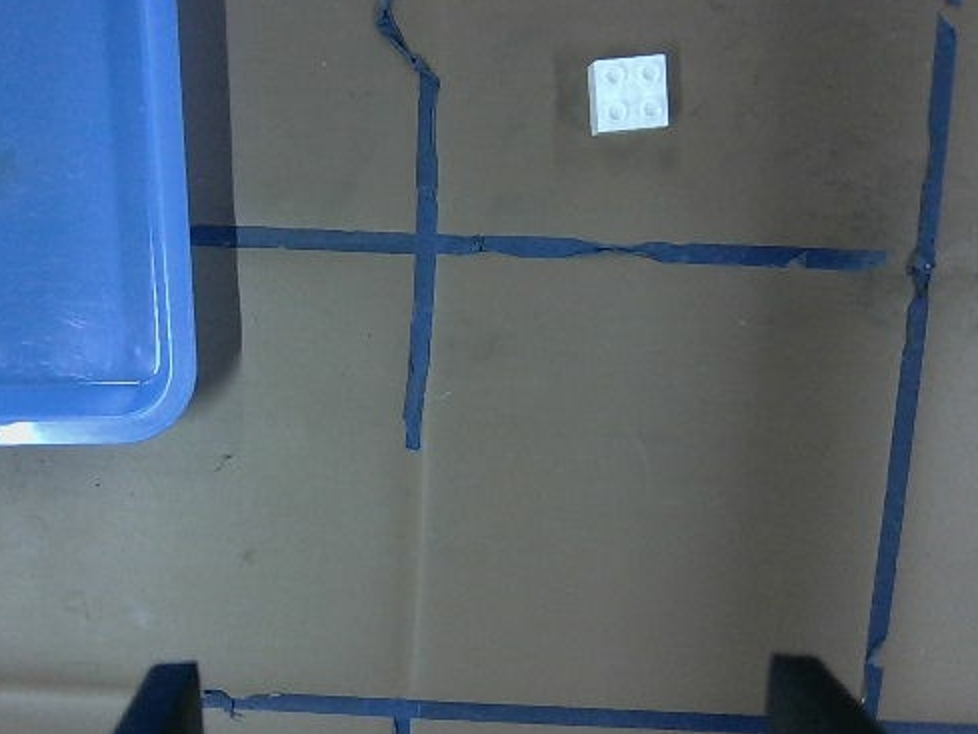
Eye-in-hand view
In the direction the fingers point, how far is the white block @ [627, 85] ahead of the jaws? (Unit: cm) 26.5 centimeters
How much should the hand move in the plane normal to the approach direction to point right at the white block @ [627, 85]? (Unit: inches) right: 3.3 inches, up: 5.9 inches
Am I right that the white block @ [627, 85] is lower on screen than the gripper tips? no
